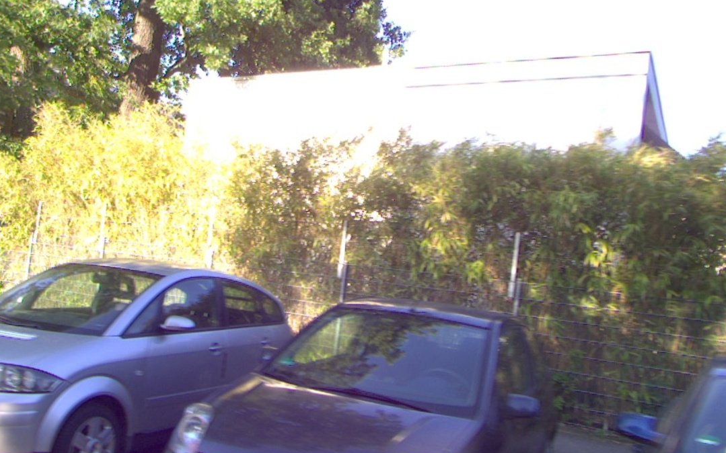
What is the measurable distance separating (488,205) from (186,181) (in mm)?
5088

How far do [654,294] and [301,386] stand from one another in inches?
226

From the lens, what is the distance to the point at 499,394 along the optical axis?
3750 mm

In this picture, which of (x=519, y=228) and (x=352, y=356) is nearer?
(x=352, y=356)

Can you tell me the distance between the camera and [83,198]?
12.1 meters

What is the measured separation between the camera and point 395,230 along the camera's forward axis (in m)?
9.55

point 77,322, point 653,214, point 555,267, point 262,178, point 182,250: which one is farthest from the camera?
point 182,250

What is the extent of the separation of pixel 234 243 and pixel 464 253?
3.91 meters

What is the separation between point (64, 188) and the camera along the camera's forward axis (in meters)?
12.2

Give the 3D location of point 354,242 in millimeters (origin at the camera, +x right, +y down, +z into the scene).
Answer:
(-153, 245, 10455)

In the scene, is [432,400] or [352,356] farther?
[352,356]

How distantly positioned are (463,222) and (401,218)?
2.97 ft

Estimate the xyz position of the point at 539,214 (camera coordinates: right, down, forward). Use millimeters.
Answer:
(2233, -136, 8700)

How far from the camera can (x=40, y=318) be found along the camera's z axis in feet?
14.8

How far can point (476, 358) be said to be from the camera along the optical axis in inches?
171

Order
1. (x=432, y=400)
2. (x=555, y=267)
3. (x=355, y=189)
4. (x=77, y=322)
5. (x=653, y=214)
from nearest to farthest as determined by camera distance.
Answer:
(x=432, y=400)
(x=77, y=322)
(x=653, y=214)
(x=555, y=267)
(x=355, y=189)

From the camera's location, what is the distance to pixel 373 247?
9761 millimetres

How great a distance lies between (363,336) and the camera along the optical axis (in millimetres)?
5215

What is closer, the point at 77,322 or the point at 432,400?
the point at 432,400

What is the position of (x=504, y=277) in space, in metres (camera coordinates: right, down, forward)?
(1.88, 0.67, 8.95)

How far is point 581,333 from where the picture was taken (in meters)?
8.56

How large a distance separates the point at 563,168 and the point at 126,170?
700 centimetres

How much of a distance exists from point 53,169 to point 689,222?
36.6 feet
